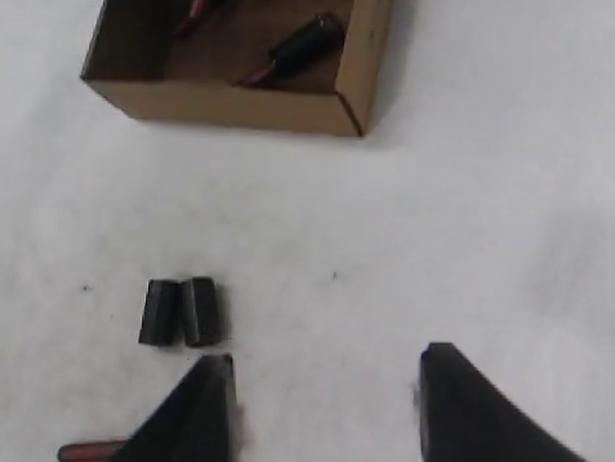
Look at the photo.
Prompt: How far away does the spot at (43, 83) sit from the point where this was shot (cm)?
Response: About 41.5 cm

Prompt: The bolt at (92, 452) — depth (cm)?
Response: About 33.2 cm

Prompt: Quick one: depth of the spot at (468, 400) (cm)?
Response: About 9.3 cm

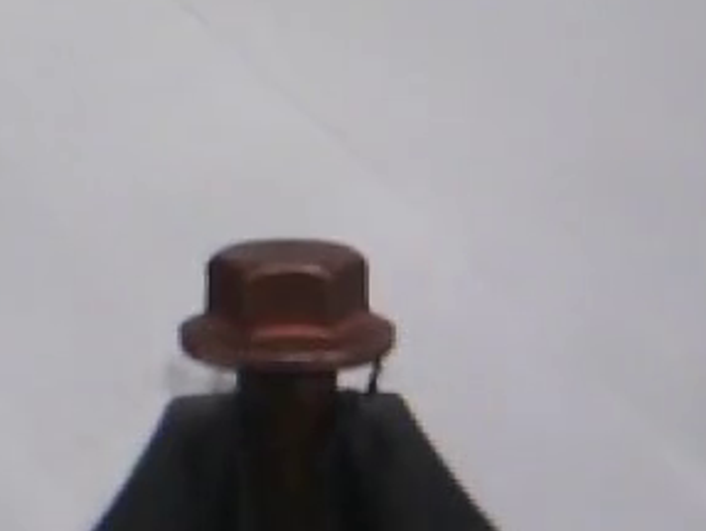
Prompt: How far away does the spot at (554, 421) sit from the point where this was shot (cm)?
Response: About 67.6 cm

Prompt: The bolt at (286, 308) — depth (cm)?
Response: About 11.2 cm

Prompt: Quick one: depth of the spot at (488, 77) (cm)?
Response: About 64.2 cm

